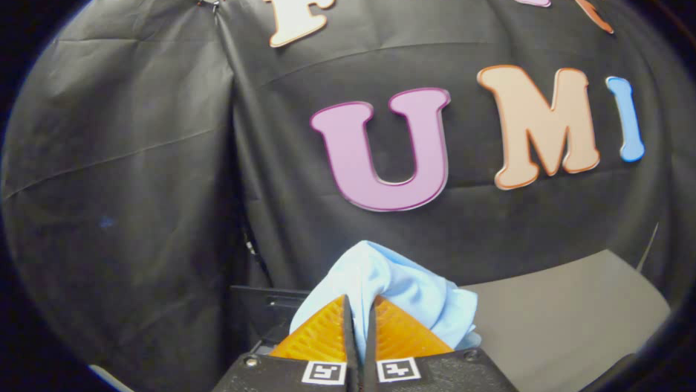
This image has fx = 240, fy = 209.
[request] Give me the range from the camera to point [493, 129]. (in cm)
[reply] It's 42.7 cm away.
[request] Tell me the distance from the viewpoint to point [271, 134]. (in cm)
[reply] Estimated at 61.8 cm.
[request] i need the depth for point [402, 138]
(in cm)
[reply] I'd estimate 50.3 cm.
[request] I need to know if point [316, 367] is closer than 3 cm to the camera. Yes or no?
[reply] No.
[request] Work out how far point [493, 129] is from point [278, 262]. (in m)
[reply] Straight line: 0.670 m.
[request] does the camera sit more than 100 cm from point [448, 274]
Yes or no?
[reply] No.
